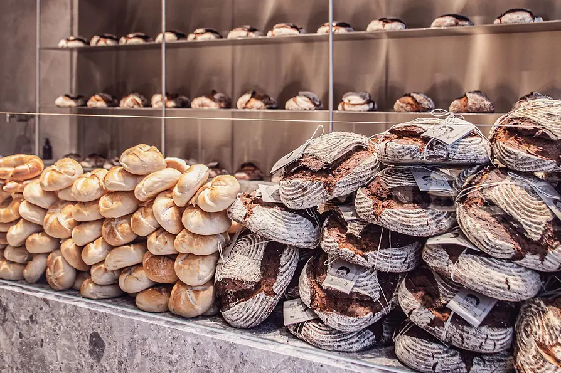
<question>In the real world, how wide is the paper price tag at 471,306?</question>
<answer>About 9cm</answer>
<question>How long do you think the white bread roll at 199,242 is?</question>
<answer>About 13cm</answer>
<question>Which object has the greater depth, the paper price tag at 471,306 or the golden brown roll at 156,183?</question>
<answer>The golden brown roll</answer>
